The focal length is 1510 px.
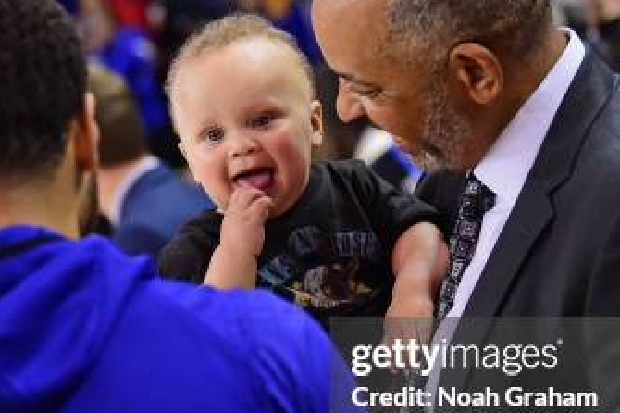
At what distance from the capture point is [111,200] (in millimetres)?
4651

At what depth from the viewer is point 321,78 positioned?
4371 mm

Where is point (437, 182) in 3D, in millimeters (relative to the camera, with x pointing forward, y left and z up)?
(2633, -221, 41)

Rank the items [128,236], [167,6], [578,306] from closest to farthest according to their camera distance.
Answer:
[578,306]
[128,236]
[167,6]

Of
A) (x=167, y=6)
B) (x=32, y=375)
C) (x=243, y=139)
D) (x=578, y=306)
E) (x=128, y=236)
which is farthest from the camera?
(x=167, y=6)

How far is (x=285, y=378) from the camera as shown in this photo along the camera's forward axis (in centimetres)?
155

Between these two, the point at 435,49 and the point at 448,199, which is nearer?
the point at 435,49

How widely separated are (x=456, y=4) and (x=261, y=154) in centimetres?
49

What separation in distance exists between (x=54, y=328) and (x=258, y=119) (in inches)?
41.5

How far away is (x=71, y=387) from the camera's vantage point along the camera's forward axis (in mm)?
1496

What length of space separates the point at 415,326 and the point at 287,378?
72 centimetres

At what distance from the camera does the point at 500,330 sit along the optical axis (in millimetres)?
2092

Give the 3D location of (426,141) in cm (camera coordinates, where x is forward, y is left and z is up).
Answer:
(224, -17, 10)

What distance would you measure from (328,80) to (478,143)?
2124mm

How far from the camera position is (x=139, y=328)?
154 centimetres

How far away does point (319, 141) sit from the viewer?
8.58 ft

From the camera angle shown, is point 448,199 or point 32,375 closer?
point 32,375

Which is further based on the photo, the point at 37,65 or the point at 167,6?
the point at 167,6

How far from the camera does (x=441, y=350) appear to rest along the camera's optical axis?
217 cm

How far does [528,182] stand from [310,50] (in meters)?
7.87

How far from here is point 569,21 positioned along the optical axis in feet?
15.0

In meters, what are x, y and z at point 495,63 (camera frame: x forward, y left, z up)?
(2.15, -0.26, 0.20)

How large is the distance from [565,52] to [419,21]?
249mm
